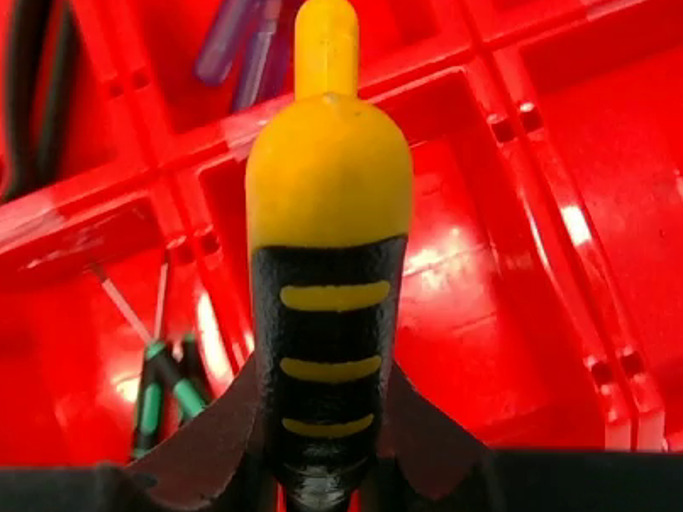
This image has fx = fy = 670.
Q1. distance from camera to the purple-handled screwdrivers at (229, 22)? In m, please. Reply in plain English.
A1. From the lens, the purple-handled screwdrivers at (229, 22) is about 0.304 m away.

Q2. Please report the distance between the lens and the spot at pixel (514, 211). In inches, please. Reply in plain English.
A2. The spot at pixel (514, 211) lies at roughly 9.4 in from the camera.

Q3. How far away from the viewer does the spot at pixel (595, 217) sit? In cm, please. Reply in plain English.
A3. Measured from the camera, the spot at pixel (595, 217) is 30.1 cm away.

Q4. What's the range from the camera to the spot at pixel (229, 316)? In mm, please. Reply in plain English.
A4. Along the camera's viewing axis, the spot at pixel (229, 316) is 234 mm out.

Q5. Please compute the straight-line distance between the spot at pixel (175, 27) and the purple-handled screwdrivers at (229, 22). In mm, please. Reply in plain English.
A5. The Euclidean distance from the spot at pixel (175, 27) to the purple-handled screwdrivers at (229, 22) measures 26 mm.

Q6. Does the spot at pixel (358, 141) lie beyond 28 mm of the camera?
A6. yes

